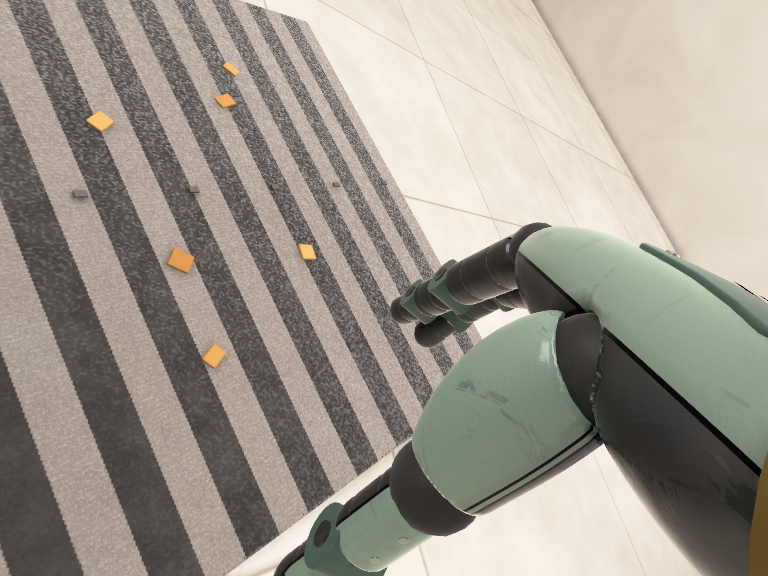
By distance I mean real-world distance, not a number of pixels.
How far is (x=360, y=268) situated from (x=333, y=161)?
0.20m

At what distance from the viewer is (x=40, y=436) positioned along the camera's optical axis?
360 millimetres

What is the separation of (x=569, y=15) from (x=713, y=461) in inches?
125.50

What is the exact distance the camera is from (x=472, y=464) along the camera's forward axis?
79mm

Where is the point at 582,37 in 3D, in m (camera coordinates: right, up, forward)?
(1.091, 1.377, 2.588)

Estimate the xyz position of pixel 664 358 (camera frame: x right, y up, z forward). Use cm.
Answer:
(3.6, -0.9, 6.0)

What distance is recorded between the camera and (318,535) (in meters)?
0.10

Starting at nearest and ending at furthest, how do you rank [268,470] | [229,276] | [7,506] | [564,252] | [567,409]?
[567,409], [564,252], [7,506], [268,470], [229,276]

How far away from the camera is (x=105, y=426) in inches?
15.38

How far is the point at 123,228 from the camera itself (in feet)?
1.57

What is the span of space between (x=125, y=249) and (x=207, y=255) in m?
0.08

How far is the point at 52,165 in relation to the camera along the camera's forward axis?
46.2cm

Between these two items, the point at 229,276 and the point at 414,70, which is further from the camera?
the point at 414,70

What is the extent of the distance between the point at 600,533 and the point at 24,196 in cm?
92.8

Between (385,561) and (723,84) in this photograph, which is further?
(723,84)

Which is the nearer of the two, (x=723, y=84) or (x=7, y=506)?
(x=7, y=506)

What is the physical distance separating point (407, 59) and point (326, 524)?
1.25 metres

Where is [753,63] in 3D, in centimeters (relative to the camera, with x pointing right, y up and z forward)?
(159.8, 97.1, 203.7)

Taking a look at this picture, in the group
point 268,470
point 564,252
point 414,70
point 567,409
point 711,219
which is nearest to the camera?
point 567,409

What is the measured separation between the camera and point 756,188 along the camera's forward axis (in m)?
2.01

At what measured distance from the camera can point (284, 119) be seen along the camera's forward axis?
733 mm

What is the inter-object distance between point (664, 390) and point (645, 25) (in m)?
2.94

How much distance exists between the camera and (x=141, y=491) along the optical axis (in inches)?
15.21
